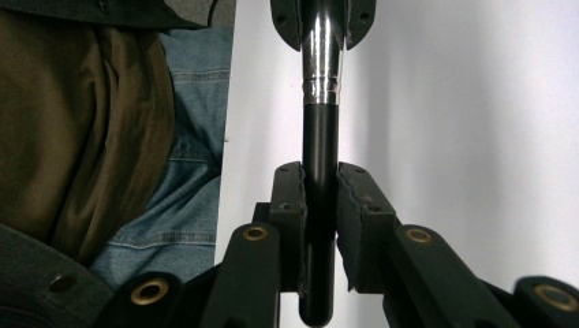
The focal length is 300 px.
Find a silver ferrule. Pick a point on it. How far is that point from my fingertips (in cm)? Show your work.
Where the fingertips would meet: at (312, 181), depth ≈ 11.2 cm
Silver ferrule: at (322, 45), depth ≈ 8.2 cm
Forward = object depth − fingertip depth = 8.2 − 11.2 = -3.0 cm
Right of the fingertips ≈ 0.1 cm
Down from the fingertips ≈ -3.9 cm
Straight-line distance = √(forward² + right² + down²) = √((-3.0)² + 0.1² + (-3.9)²) = 4.9 cm
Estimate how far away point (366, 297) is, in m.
0.171
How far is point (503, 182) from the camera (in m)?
0.179
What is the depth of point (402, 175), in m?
0.186
